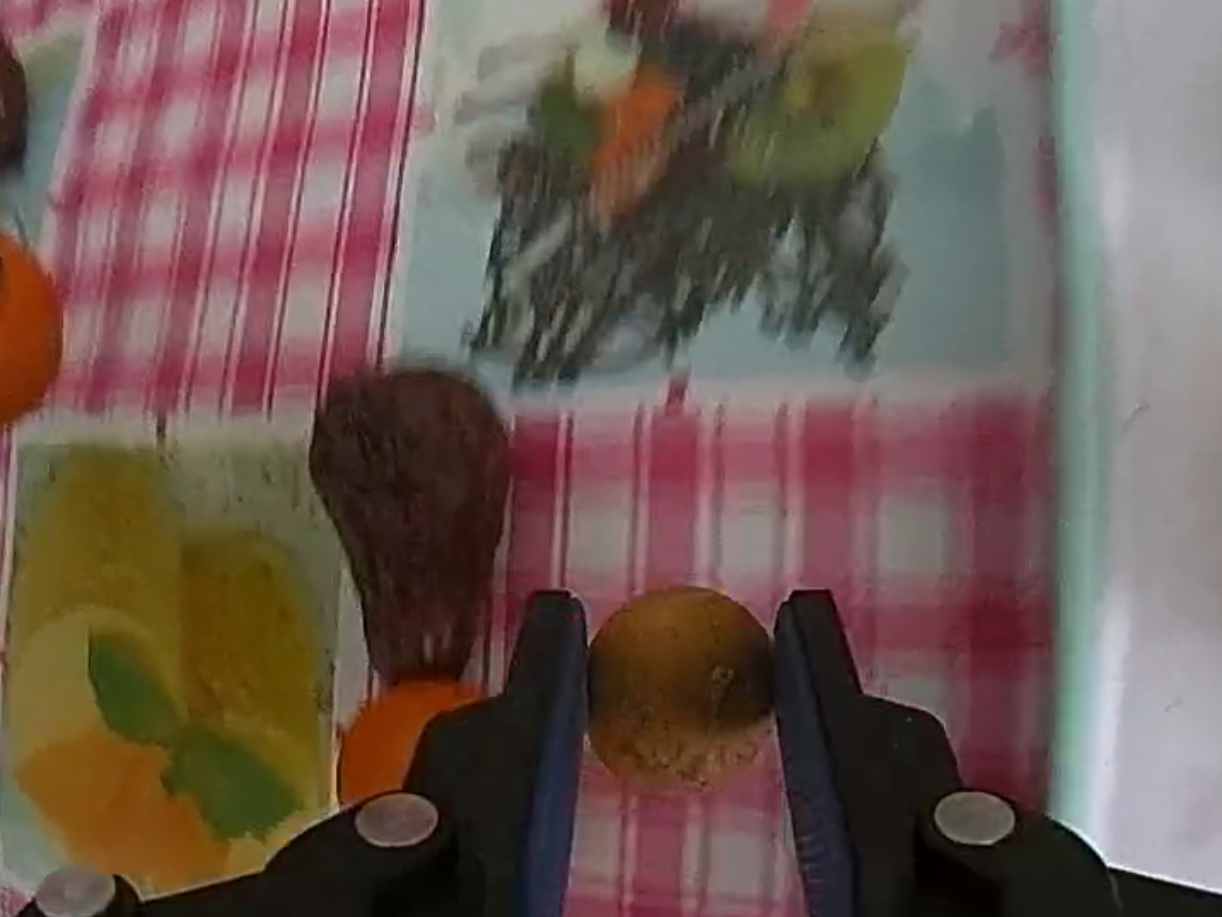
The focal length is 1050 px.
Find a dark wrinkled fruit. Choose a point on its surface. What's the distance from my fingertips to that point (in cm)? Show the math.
Where the fingertips would meet: pixel (675, 643), depth ≈ 12.9 cm
Dark wrinkled fruit: pixel (412, 456), depth ≈ 15.5 cm
Forward = object depth − fingertip depth = 15.5 − 12.9 = 2.6 cm
Right of the fingertips ≈ -4.0 cm
Down from the fingertips ≈ -2.1 cm
Distance = √(forward² + right² + down²) = √(2.6² + (-4.0)² + (-2.1)²) = 5.2 cm
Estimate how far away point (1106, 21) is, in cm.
15.3
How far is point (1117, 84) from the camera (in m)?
0.151
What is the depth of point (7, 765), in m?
0.208
